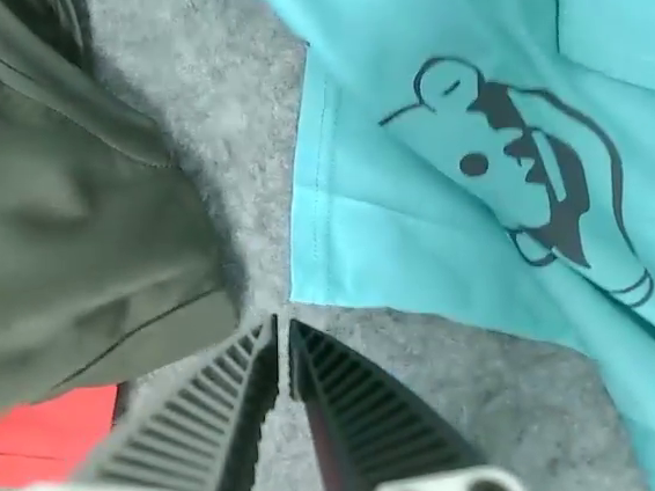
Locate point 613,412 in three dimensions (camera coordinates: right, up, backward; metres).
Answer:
(0.136, -0.080, -0.251)

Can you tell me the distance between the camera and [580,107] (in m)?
0.216

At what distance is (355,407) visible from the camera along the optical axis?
9.9cm

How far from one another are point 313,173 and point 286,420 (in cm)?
11.5

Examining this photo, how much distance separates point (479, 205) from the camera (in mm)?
227

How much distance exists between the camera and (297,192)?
22.7 cm

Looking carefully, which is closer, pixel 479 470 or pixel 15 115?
pixel 479 470

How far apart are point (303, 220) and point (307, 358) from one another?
0.117 metres

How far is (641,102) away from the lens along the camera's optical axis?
0.706 feet

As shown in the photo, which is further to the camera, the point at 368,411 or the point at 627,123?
the point at 627,123

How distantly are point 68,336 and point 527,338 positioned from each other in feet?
0.632

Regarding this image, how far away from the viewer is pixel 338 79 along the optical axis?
21.5 cm

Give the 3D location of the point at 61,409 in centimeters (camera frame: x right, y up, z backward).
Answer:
(-11.2, -6.9, -22.2)

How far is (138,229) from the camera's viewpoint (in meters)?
0.201

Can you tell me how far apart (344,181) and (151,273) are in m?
0.088

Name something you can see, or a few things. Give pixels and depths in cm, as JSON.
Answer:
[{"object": "red cloth", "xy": [24, 435], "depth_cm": 22.4}, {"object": "dark olive shirt", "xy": [59, 191], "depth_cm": 19.2}, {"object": "teal shirt", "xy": [454, 250], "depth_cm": 22.9}]

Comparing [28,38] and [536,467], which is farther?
[536,467]

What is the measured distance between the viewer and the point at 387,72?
213 millimetres
